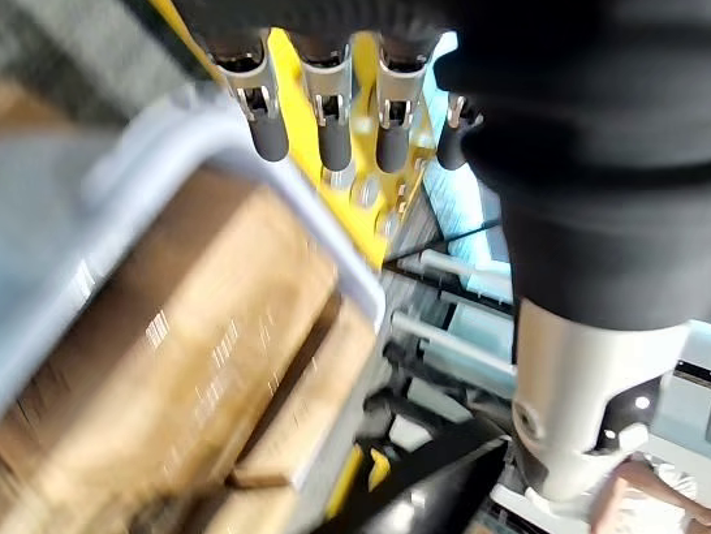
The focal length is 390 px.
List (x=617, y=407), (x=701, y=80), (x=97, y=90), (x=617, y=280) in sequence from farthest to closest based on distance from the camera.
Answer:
(x=97, y=90) > (x=617, y=407) > (x=617, y=280) > (x=701, y=80)

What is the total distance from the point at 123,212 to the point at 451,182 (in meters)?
1.170

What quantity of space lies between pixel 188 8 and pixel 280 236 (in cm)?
22.0

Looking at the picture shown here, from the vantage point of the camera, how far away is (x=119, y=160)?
21.7cm

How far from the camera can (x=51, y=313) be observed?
0.630ft

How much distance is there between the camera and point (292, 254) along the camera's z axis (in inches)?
12.13

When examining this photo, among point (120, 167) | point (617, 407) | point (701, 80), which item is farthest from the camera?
point (120, 167)

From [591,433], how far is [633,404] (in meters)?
0.016

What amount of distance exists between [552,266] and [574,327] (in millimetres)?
15

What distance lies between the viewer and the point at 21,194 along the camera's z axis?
0.254 m

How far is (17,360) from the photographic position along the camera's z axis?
18.4cm

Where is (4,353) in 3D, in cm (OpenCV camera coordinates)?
(-15.5, 3.8, 18.5)

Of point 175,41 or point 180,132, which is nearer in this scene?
point 180,132

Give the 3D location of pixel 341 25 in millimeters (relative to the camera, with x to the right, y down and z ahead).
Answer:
(-2, -43, 70)

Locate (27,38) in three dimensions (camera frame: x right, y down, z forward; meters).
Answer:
(-0.382, -0.267, 0.481)

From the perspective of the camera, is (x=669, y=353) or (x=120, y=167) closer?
(x=669, y=353)

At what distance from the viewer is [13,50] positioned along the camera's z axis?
18.74 inches

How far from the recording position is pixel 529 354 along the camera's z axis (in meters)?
0.089

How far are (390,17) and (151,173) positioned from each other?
7.49 inches

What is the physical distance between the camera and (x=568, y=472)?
0.121m

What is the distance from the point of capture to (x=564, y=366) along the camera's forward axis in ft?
0.266

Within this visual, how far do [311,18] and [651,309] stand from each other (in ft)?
0.256
